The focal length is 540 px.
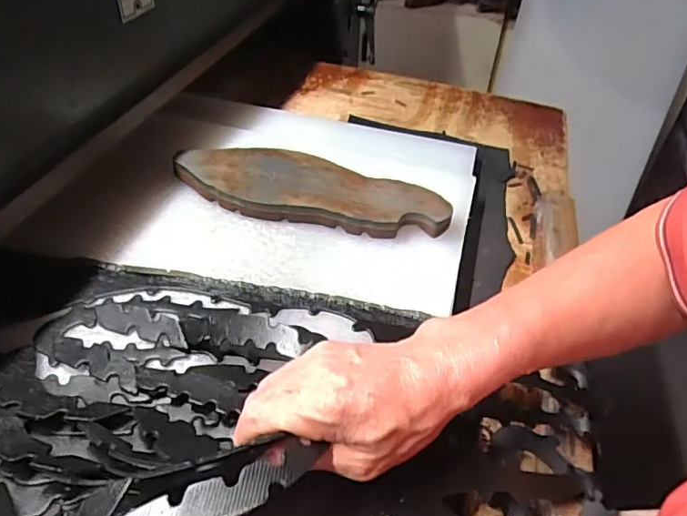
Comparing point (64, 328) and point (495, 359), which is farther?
point (64, 328)

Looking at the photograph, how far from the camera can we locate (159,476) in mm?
327

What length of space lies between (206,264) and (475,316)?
25.5 cm

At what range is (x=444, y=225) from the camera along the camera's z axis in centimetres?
55.1

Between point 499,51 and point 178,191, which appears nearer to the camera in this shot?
point 178,191

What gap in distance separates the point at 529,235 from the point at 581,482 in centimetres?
33.4

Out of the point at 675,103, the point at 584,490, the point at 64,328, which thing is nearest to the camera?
the point at 584,490

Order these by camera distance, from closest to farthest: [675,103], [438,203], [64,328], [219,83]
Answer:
[64,328] < [438,203] < [219,83] < [675,103]

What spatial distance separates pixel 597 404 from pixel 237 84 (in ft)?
2.26

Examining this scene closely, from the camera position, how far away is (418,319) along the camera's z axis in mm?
473

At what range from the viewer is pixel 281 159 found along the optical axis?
603 mm

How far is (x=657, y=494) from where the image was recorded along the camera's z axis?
1.870 ft

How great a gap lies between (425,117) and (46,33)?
0.53 metres

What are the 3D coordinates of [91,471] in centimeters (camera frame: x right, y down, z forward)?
(-15.6, 13.2, 33.1)

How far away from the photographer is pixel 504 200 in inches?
26.89

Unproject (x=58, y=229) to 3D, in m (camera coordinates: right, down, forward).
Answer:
(-0.276, -0.027, 0.517)

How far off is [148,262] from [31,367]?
0.432 feet

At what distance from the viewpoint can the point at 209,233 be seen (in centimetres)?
53.9

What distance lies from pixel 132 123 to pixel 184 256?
0.545 ft

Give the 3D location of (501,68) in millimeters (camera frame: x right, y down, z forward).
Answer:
(492, -590, 1705)

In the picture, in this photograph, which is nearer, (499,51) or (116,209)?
(116,209)

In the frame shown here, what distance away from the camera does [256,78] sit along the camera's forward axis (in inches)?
34.88

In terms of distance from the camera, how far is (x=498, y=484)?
36.5cm
